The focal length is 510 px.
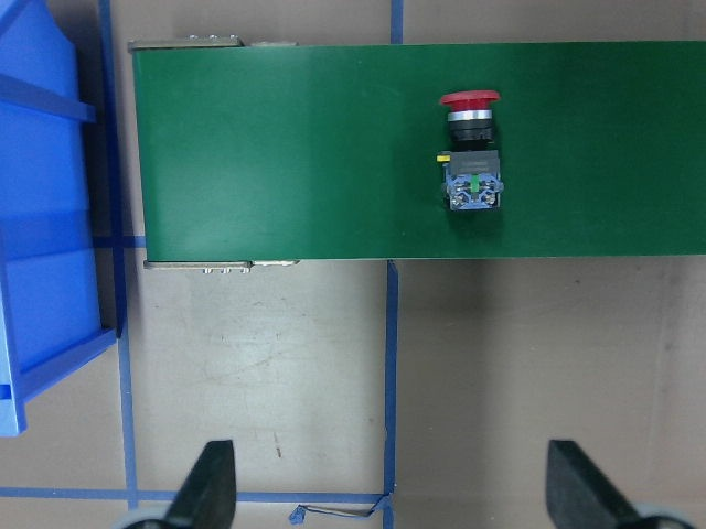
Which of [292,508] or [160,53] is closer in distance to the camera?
[160,53]

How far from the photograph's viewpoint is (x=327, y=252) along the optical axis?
376 millimetres

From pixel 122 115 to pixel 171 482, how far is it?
0.335 meters

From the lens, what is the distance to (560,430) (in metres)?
0.467

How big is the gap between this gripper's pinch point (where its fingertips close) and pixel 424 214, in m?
0.236

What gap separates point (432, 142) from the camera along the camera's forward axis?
367 mm

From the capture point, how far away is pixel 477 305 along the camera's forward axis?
452 mm

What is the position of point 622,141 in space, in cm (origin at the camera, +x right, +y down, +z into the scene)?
(19.1, -9.0, 36.6)

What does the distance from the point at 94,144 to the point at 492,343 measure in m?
0.386

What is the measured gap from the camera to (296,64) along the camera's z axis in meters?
0.359

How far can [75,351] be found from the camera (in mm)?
398

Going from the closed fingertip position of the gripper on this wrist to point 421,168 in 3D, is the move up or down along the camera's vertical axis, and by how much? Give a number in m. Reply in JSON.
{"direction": "up", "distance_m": 0.129}

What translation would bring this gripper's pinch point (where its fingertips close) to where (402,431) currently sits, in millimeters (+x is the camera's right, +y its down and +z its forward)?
(30, 94, 309)

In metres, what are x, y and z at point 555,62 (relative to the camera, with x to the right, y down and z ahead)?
(0.140, -0.144, 0.358)

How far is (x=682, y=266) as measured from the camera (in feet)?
1.457

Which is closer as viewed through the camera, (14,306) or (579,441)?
(14,306)

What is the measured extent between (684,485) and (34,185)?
605 millimetres

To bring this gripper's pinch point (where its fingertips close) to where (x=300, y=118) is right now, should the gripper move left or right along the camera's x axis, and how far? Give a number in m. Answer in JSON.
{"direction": "left", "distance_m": 0.052}

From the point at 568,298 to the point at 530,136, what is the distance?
6.30 inches

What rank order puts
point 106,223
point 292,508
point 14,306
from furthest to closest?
point 292,508 > point 106,223 > point 14,306

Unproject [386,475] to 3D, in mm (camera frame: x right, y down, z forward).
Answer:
(29, 194, 475)

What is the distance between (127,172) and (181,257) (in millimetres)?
116

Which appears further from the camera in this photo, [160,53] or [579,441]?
[579,441]

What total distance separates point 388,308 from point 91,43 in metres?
0.335

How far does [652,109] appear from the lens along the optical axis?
363 mm

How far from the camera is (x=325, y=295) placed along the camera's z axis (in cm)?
45.2

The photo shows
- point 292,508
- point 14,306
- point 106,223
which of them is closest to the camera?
point 14,306
